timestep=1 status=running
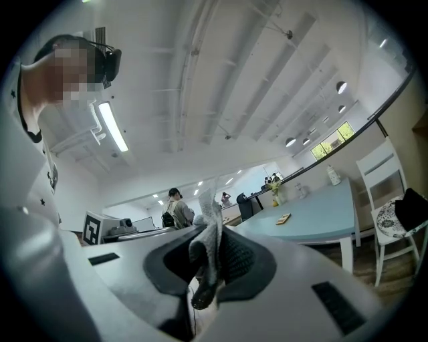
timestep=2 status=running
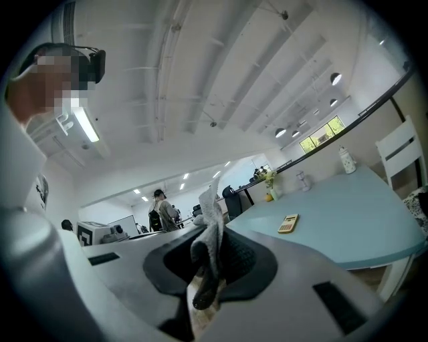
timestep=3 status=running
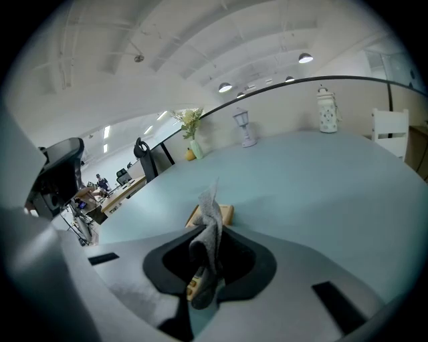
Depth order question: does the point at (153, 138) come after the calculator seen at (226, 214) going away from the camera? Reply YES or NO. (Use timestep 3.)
YES.
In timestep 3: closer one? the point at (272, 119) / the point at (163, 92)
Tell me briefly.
The point at (272, 119).
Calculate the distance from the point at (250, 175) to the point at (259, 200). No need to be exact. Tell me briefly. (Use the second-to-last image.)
Straight line: 3.8m.
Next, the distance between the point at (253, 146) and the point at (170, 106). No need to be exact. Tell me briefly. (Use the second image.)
About 3.8m, straight-line.
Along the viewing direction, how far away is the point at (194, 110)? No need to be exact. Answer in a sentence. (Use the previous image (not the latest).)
It's roughly 2.7m from the lens.
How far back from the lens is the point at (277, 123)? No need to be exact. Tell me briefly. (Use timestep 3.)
0.4m.
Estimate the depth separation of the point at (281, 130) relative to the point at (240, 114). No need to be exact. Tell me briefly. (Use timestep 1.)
About 1.2m further away.
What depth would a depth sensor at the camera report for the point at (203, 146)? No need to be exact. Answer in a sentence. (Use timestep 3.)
It's roughly 0.7m from the lens.
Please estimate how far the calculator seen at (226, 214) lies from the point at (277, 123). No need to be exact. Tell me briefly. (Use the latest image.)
Close to 0.5m.
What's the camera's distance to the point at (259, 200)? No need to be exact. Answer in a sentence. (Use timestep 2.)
The point at (259, 200) sits about 1.2m away.
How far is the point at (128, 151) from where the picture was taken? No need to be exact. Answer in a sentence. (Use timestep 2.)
It's roughly 2.3m from the lens.
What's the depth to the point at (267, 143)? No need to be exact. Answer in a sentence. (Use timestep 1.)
The camera is 5.2m from the point at (267, 143).
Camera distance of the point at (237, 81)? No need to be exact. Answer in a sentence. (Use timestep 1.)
Its depth is about 2.0m.
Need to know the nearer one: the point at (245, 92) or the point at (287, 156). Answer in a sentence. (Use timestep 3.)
It looks like the point at (287, 156) is nearer.
